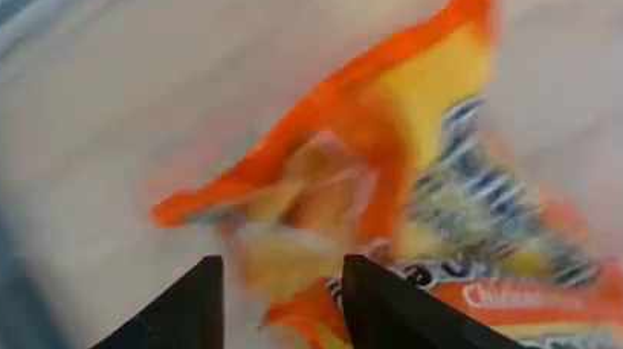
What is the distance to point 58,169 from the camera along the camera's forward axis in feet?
0.657

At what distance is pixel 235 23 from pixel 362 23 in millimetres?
49

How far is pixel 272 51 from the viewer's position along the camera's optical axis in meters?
0.196

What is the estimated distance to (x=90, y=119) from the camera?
0.200 meters

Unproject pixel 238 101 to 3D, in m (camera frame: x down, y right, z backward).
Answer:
(-0.029, -0.029, -0.197)

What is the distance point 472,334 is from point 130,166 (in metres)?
0.162

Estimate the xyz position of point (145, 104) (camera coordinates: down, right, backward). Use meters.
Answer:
(-0.029, -0.069, -0.199)

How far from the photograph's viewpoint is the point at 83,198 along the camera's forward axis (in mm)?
200

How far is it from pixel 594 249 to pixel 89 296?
0.196 metres

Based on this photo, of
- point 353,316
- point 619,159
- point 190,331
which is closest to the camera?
point 190,331

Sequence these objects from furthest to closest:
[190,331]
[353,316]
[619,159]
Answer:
[619,159] → [353,316] → [190,331]

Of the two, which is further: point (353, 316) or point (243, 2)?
point (243, 2)

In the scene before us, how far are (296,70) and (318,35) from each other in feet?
0.051

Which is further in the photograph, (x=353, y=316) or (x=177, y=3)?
(x=177, y=3)

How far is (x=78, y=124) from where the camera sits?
200 mm

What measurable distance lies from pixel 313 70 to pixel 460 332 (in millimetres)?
139

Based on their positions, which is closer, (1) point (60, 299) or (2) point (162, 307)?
(2) point (162, 307)

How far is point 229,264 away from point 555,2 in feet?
0.504

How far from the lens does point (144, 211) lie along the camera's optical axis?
19.8 centimetres

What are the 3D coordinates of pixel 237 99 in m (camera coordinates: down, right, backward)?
(-0.030, -0.030, -0.197)

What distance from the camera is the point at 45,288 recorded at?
0.200m

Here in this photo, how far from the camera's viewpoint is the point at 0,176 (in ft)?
0.660

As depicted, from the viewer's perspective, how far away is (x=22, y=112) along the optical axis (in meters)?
0.201
